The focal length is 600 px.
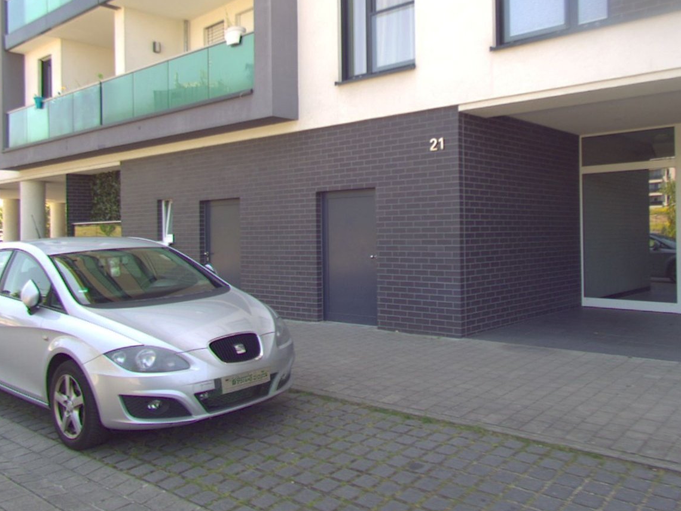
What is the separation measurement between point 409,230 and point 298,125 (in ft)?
8.66

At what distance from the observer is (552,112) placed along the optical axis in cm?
842

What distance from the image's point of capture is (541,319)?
8.94m

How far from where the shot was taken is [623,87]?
655 cm

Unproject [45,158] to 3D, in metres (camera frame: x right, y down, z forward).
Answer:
(-6.86, -2.21, 14.27)

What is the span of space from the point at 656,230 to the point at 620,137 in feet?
11.7

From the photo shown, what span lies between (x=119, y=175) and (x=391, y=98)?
8.22 meters

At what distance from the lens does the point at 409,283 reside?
8180 millimetres

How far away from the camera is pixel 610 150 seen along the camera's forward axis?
11.4 m

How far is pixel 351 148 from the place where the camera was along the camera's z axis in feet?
28.8

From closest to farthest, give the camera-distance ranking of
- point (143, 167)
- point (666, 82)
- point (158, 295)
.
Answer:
1. point (158, 295)
2. point (666, 82)
3. point (143, 167)

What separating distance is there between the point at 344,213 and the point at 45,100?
9.31 m

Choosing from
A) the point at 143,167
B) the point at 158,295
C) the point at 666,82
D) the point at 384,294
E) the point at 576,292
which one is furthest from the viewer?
the point at 143,167

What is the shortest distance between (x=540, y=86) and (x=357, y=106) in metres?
2.81

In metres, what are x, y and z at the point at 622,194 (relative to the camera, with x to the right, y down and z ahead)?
(5.78, -1.21, 11.86)

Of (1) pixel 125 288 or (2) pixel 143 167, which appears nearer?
(1) pixel 125 288

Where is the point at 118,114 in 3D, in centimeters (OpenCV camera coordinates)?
(-448, -278, 1227)

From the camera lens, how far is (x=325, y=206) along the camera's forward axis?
9.44 m

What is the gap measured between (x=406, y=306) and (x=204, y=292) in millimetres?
3728

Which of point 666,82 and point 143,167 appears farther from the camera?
point 143,167

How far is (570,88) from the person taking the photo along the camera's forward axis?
6585 mm

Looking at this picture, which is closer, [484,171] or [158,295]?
[158,295]

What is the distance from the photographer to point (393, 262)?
27.4ft
